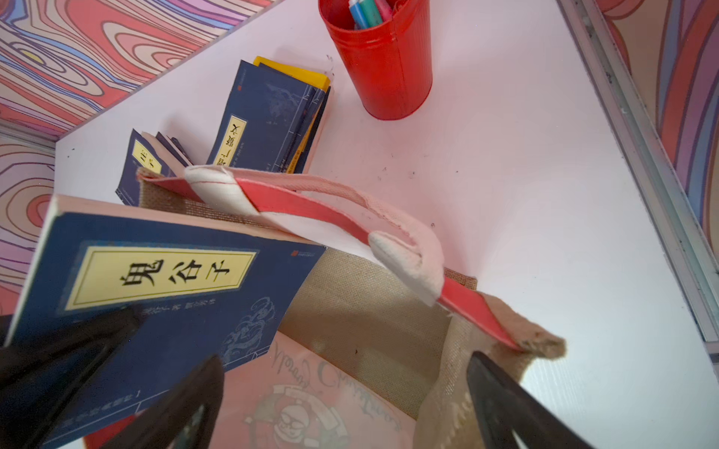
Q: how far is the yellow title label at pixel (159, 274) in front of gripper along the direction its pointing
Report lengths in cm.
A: 5.0
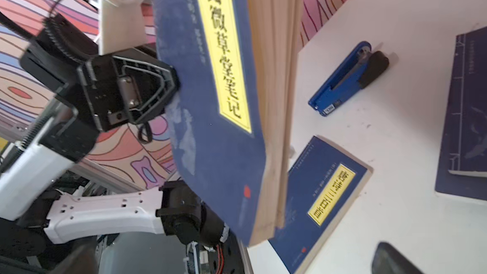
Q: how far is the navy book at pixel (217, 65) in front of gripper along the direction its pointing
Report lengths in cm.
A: 10.3
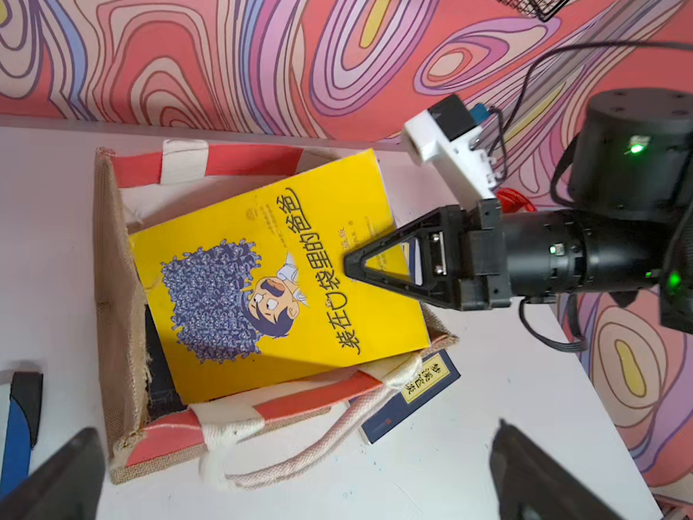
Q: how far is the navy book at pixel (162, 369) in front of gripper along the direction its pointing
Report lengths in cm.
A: 19.4
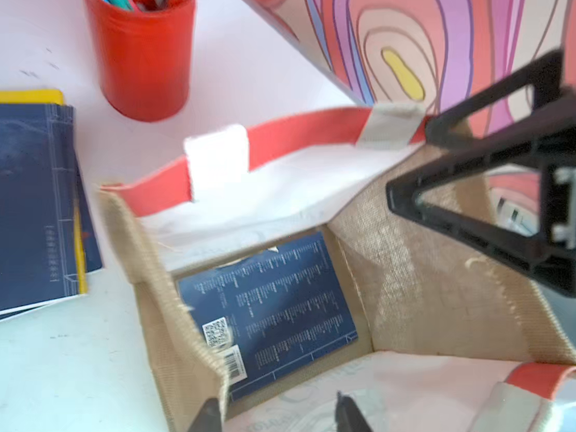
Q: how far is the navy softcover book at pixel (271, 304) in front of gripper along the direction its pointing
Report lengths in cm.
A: 26.2
